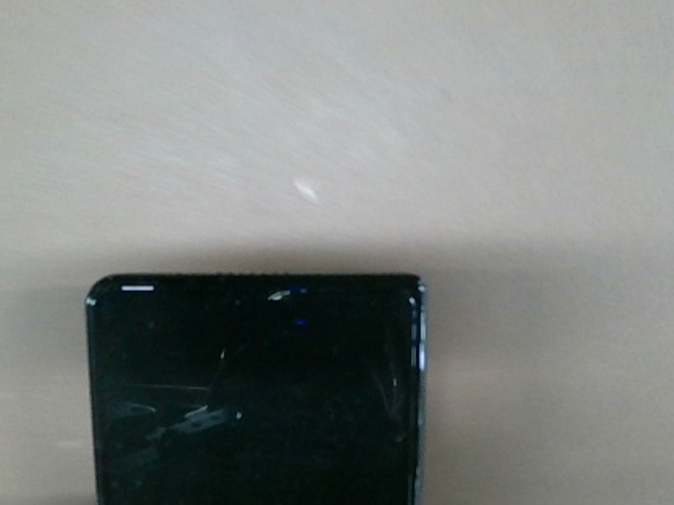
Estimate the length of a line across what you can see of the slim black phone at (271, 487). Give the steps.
True size: about 7.0 cm
Endpoints: (97, 487), (416, 487)
Apparent size = 416 - 97 = 319 px
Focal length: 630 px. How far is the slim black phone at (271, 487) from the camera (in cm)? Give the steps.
Distance = focal length * true size / apparent size = 630 * 7.0 / 319 = 13.8 cm
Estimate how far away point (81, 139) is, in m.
0.157
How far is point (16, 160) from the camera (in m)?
0.158
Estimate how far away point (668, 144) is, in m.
0.156
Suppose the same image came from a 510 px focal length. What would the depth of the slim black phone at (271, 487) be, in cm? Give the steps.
Distance = focal length * true size / apparent size = 510 * 7.0 / 319 = 11.2 cm
